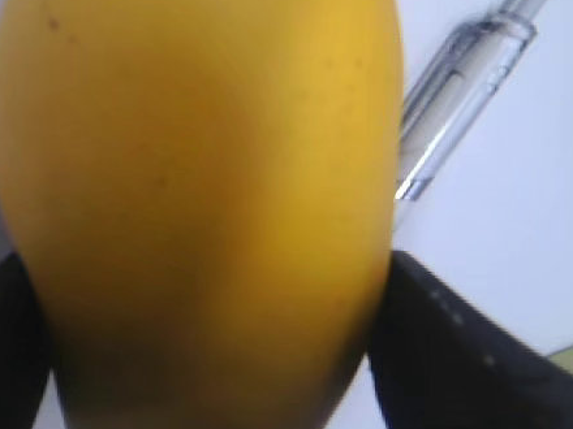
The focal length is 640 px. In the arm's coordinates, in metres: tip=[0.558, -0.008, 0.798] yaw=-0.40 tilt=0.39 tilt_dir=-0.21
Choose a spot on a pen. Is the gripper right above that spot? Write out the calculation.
Pen: pixel (483, 50)
Going straight down, the gripper lands at: (207, 291)
Error right in the image ≈ 0.068 m
Error up in the image ≈ 0.041 m
Image right, in the arm's axes = (cos(yaw), sin(yaw)) = (cos(-0.40), sin(-0.40)) = (0.921, -0.389)
Image up, in the arm's axes = (-sin(yaw), cos(yaw)) = (0.389, 0.921)
Move = error right · image right + error up · image up = 0.068 · (0.921, -0.389) + 0.041 · (0.389, 0.921) = (0.079, 0.011) m
New position = tip + move = (0.558, -0.008) + (0.079, 0.011) = (0.637, 0.003) m
Distance to move = √(0.079² + 0.011²) = 0.080 m
Lined up (within 0.02 m)? 0.080 ≥ 0.02, so no
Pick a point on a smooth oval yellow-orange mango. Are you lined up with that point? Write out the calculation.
Smooth oval yellow-orange mango: pixel (193, 81)
Going straight down, the gripper lands at: (207, 291)
Error right in the image ≈ -0.017 m
Error up in the image ≈ 0.049 m
Image right, in the arm's axes = (cos(yaw), sin(yaw)) = (cos(-0.40), sin(-0.40)) = (0.921, -0.389)
Image up, in the arm's axes = (-sin(yaw), cos(yaw)) = (0.389, 0.921)
Move = error right · image right + error up · image up = -0.017 · (0.921, -0.389) + 0.049 · (0.389, 0.921) = (0.003, 0.052) m
New position = tip + move = (0.558, -0.008) + (0.003, 0.052) = (0.561, 0.044) m
Distance to move = √(0.003² + 0.052²) = 0.052 m
Lined up (within 0.02 m)? 0.052 ≥ 0.02, so no
